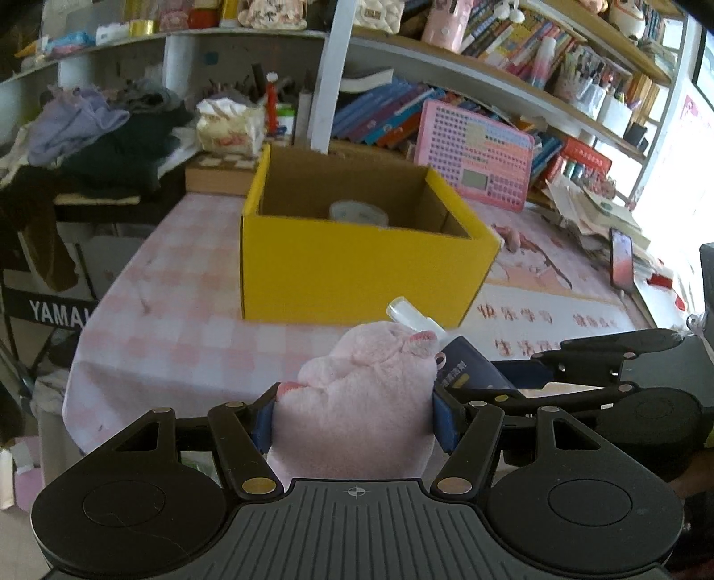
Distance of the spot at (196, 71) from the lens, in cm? 69.9 centimetres.
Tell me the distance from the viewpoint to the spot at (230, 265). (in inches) 14.9 inches.
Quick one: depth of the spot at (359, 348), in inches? 5.5 inches.
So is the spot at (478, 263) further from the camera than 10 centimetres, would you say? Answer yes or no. Yes.
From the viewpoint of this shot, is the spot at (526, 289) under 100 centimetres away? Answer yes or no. Yes.
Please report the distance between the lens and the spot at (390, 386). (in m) 0.123 metres.
